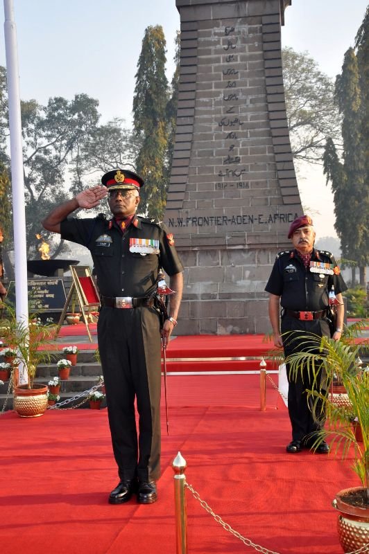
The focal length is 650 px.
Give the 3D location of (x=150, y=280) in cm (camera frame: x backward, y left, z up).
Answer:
(-439, 23, -2)

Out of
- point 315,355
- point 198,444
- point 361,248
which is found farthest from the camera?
point 361,248

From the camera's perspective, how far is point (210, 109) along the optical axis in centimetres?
1381

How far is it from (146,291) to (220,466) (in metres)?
1.56

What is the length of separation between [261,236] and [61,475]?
30.6ft

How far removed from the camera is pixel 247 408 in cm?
730

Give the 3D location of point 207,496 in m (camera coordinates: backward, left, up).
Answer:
(-4.18, -0.15, -1.41)

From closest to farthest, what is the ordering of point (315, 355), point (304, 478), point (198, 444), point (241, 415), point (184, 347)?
point (315, 355)
point (304, 478)
point (198, 444)
point (241, 415)
point (184, 347)

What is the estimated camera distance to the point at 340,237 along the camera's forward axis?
35125 mm

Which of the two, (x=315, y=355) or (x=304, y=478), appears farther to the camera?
(x=304, y=478)

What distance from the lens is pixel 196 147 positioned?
1381cm

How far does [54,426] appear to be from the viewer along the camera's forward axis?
6.73 metres

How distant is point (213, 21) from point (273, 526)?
12.4m

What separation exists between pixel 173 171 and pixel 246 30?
11.0 feet

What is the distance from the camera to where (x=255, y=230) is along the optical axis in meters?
13.6

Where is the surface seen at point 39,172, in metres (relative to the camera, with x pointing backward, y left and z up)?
(-44.25, 9.87, 7.09)

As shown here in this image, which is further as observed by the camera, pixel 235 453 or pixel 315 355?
pixel 235 453

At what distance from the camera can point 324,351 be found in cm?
555

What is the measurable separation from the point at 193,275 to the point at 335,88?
2538cm

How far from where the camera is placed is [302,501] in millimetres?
4043

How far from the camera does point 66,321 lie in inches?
758

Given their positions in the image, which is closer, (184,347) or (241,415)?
(241,415)

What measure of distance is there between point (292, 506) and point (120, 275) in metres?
1.80
